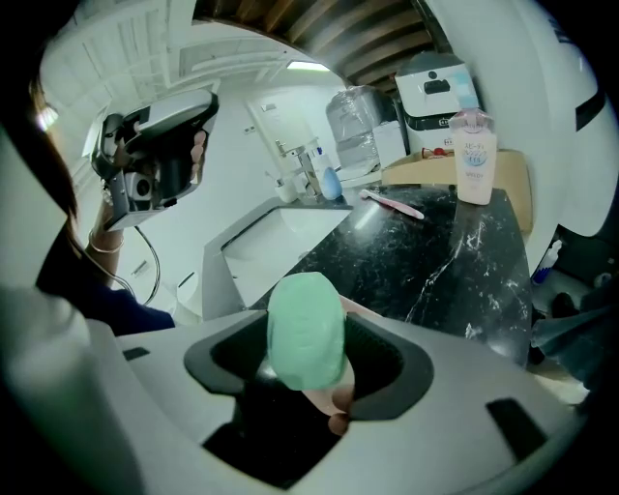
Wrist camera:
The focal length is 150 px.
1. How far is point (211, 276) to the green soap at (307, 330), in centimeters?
Around 37.4 centimetres.
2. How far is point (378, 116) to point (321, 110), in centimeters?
Around 251.0 centimetres.
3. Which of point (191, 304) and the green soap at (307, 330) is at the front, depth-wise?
The green soap at (307, 330).
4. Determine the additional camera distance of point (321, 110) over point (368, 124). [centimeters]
Around 157.8 centimetres.
